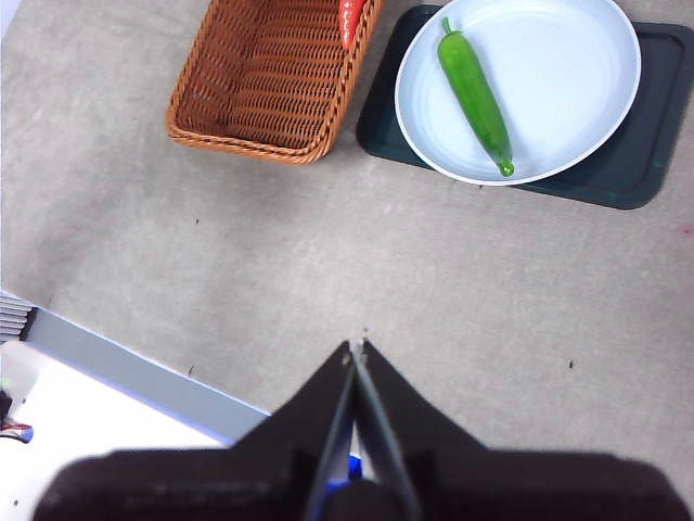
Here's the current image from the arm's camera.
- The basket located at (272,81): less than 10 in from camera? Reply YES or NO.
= NO
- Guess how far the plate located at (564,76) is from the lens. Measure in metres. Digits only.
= 0.422
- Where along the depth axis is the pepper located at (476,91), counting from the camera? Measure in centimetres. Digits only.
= 41.7
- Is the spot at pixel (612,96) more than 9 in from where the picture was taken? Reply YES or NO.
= YES
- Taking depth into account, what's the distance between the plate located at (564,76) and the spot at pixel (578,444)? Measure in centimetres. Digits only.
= 30.0
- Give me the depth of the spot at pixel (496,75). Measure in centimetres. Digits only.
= 44.4
